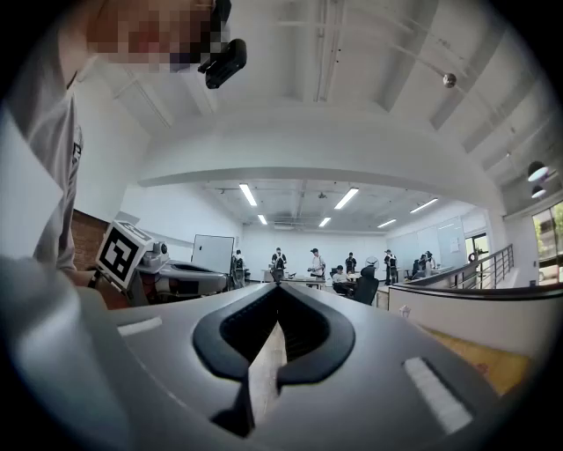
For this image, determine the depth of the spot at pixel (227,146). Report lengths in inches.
55.9 inches
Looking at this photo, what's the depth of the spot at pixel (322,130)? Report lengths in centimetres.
142.0 centimetres
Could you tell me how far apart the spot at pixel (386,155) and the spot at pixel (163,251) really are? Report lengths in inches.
81.9 inches
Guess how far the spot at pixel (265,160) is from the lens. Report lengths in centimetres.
132.3 centimetres
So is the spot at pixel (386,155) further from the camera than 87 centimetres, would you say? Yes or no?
yes
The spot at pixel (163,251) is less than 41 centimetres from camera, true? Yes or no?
yes
